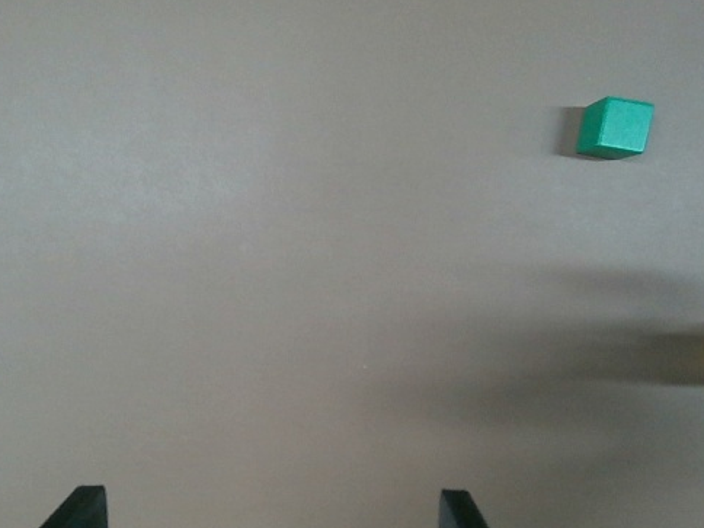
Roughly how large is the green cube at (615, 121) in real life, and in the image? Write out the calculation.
Physical span ≈ 5.9 cm
Edge pixels: (610, 157), (620, 97)
Span in pixels = √((620 - 610)² + (157 - 97)²) = 61 px
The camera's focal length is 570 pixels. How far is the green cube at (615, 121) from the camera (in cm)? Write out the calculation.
Depth = focal length · physical span / span in pixels = 570 · 5.9 / 61 = 55.1 cm
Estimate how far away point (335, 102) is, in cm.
61.1
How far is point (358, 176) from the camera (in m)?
0.62
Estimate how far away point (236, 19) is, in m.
0.60
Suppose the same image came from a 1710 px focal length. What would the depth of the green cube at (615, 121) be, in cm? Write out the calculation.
Depth = focal length · physical span / span in pixels = 1710 · 5.9 / 61 = 165.4 cm
